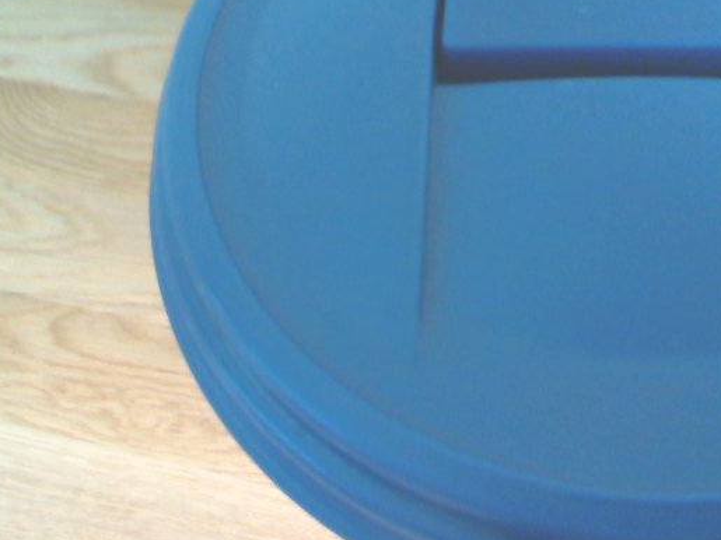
> Could you estimate how far the surface at (123, 270) is from the camera?
It's roughly 34.9 cm from the lens.
> For this image, determine the depth of the surface at (135, 470).
31.5 cm from the camera.
> What is the distance between the camera and the surface at (140, 402)?
The depth is 32.6 cm.
> The surface at (172, 24) and the surface at (157, 336): which is further from the camera?
The surface at (172, 24), I'd say.
> How far is the surface at (58, 367) from me, looking through this camera?
Roughly 33.4 cm from the viewpoint.
> how far away is the surface at (156, 28) from the camera in this shot
Looks like 40.2 cm.
> Please determine how far apart the surface at (172, 24) and the surface at (140, 402) are.
Looks like 18.4 cm.
